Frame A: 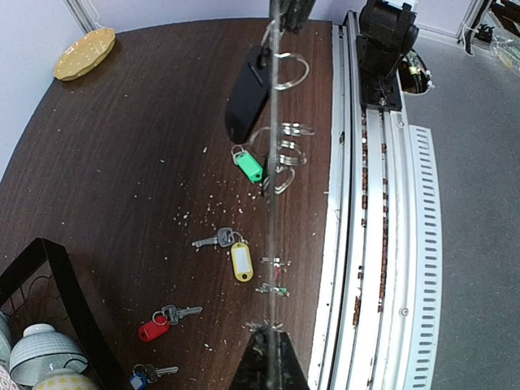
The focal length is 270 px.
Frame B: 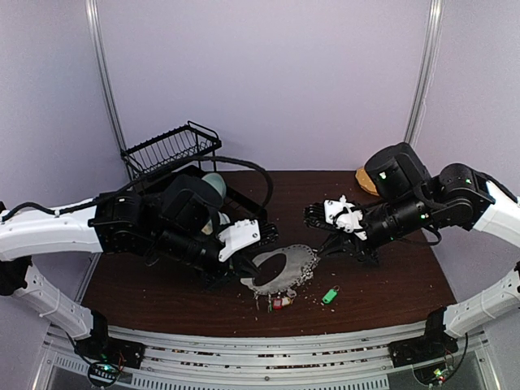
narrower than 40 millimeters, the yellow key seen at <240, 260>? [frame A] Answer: Yes
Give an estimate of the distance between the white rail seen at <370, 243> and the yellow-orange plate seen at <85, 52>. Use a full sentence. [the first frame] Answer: The vector from the white rail seen at <370, 243> to the yellow-orange plate seen at <85, 52> has a length of 779 millimeters.
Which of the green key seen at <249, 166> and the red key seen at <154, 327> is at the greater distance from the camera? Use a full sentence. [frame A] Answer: Of the green key seen at <249, 166> and the red key seen at <154, 327>, the one sitting further away is the green key.
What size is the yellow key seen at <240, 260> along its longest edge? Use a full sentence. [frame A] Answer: The object referred to as the yellow key seen at <240, 260> is roughly 51 millimeters long.
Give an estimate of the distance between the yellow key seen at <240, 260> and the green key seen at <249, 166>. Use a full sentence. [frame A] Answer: A string stretched from the yellow key seen at <240, 260> to the green key seen at <249, 166> would measure 127 millimeters.
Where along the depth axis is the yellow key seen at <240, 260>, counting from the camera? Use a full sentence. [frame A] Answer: The distance from the camera to the yellow key seen at <240, 260> is 325 millimeters.
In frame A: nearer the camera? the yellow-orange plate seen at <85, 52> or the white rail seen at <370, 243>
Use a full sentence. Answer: Of the yellow-orange plate seen at <85, 52> and the white rail seen at <370, 243>, nearest the camera position is the white rail.
